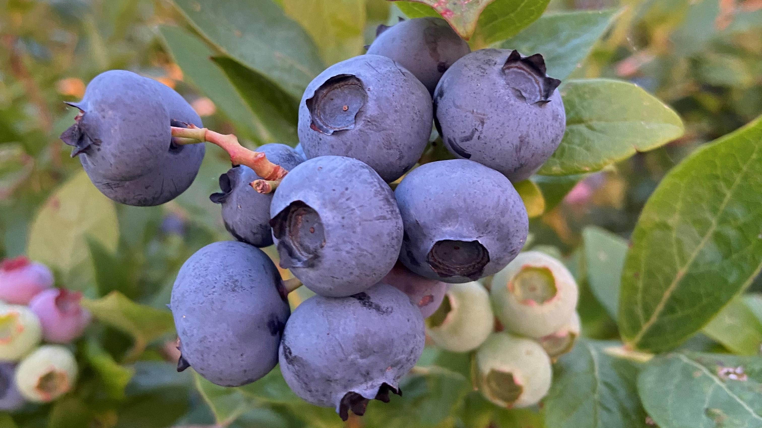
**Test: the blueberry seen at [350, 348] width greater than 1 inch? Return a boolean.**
False

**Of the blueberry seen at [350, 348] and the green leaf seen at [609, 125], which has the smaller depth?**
The blueberry

